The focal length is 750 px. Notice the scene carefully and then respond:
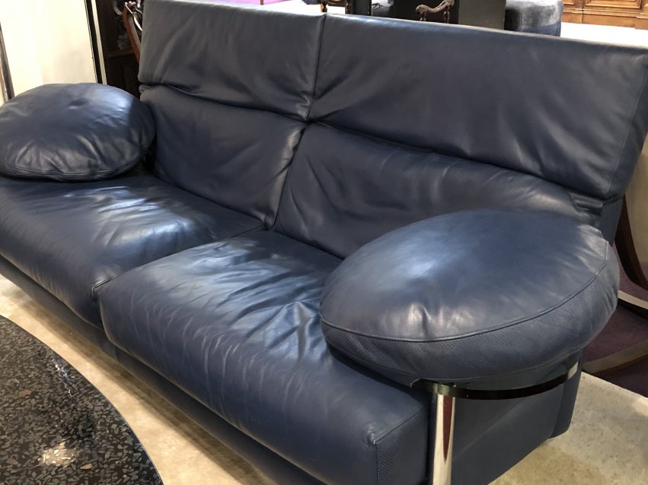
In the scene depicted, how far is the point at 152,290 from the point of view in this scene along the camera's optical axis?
5.28 feet

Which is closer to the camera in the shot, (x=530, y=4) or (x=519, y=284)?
(x=519, y=284)

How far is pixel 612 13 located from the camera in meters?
2.90

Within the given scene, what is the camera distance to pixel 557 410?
1.62 m

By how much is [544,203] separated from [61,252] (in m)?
1.16

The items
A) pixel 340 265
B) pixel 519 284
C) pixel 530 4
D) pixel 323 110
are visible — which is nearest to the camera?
pixel 519 284

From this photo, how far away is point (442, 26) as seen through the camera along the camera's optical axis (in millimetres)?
1700

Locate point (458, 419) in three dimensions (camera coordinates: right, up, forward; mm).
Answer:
(228, -302, 1273)

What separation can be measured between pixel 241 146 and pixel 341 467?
1168mm

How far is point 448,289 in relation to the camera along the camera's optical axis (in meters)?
1.14

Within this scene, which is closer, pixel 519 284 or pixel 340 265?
pixel 519 284

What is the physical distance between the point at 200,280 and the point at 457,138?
2.10 feet

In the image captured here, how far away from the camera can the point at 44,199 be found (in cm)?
212

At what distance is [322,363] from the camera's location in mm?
1293

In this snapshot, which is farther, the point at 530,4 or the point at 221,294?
the point at 530,4

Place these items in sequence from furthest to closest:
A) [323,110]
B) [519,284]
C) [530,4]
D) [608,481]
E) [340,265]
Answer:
[530,4] → [323,110] → [608,481] → [340,265] → [519,284]

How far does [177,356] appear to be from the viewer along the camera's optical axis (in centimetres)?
148

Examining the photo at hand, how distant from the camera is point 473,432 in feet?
4.35

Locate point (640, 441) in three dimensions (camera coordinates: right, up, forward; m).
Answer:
(0.73, -0.46, 1.74)

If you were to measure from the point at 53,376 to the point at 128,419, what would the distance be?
0.59 metres

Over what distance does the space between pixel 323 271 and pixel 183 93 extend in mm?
945

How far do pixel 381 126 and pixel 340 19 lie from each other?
1.05 ft

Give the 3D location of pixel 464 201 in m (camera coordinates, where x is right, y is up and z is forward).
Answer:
(0.30, 0.09, 1.61)
